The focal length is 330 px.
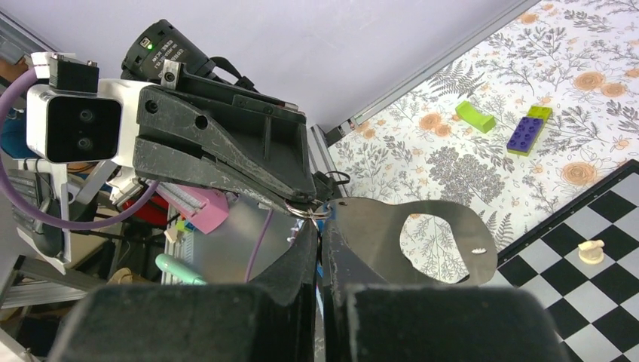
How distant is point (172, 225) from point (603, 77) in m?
1.097

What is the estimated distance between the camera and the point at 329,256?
98 mm

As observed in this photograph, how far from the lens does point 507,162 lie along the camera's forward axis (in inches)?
21.31

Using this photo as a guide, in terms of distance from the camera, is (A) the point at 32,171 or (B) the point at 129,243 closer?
(A) the point at 32,171

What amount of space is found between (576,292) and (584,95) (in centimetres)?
33.4

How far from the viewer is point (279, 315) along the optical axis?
44mm

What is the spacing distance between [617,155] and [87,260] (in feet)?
10.646

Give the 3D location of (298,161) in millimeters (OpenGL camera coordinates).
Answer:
(-14, 14, -197)

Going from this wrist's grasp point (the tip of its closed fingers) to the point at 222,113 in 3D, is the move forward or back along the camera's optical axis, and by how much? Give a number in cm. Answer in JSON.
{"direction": "forward", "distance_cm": 5.4}

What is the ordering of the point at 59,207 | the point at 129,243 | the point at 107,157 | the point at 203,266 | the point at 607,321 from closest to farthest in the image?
the point at 107,157 → the point at 607,321 → the point at 59,207 → the point at 203,266 → the point at 129,243

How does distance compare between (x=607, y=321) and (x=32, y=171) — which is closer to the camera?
(x=607, y=321)

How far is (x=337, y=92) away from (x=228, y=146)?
69.9 centimetres

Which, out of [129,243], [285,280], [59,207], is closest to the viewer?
[285,280]

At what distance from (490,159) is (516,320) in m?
0.598

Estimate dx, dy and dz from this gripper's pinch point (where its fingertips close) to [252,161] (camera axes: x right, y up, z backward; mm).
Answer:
(-36, 30, -20)

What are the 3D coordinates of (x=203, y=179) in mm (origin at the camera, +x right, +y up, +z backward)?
(-70, 3, -191)

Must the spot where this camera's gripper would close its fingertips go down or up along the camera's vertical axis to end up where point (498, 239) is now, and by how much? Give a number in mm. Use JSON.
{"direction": "down", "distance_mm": 64}

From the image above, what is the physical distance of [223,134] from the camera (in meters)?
0.179

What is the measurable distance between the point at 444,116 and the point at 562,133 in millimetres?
209

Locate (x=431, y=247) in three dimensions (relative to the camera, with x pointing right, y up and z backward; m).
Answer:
(0.180, -0.104, -0.537)

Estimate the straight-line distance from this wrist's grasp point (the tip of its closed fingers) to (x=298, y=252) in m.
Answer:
0.048

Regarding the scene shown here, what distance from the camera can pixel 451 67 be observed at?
2.380ft

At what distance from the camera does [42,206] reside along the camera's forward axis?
553 mm

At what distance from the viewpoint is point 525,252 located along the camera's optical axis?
0.441 metres

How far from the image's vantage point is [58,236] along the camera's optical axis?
1.779ft

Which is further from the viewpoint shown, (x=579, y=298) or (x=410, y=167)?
(x=410, y=167)

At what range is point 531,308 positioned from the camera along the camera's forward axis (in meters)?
0.032
